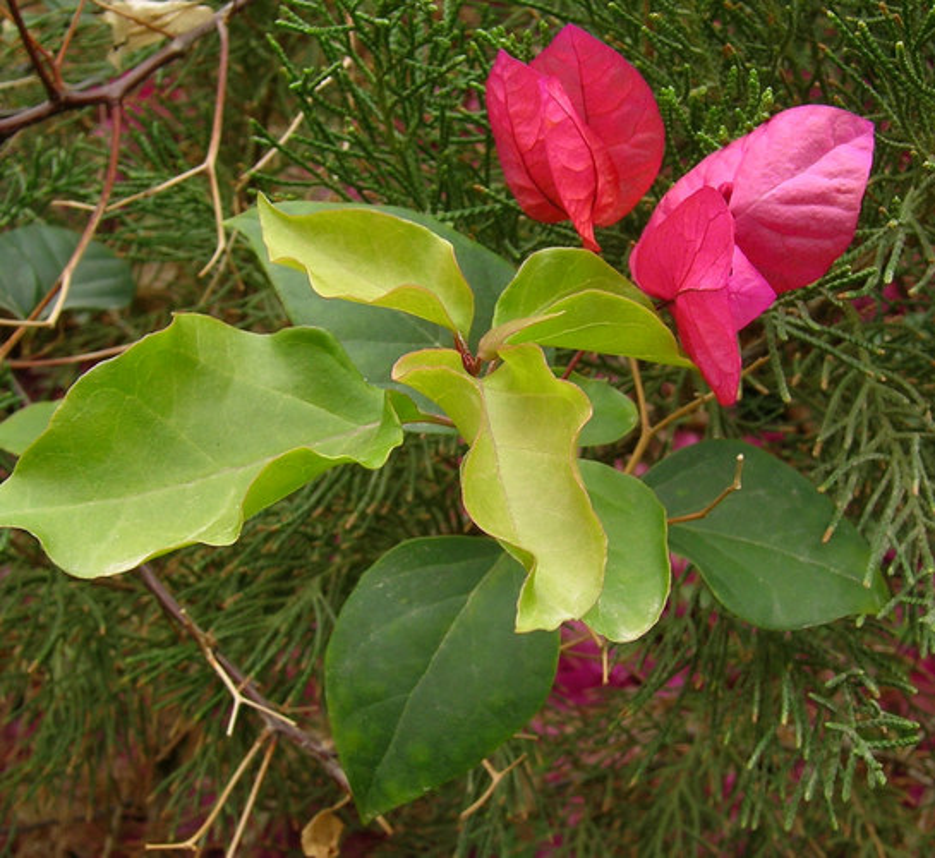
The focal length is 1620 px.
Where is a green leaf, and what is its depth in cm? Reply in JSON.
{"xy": [524, 472], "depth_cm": 30.2}
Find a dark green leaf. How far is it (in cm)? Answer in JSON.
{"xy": [431, 668], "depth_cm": 35.9}
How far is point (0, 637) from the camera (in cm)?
60.8
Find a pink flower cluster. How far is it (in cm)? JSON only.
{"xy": [704, 215], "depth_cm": 30.9}
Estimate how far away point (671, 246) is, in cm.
31.8
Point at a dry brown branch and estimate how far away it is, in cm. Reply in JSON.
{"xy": [244, 682], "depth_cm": 45.9}
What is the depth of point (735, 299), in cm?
31.7
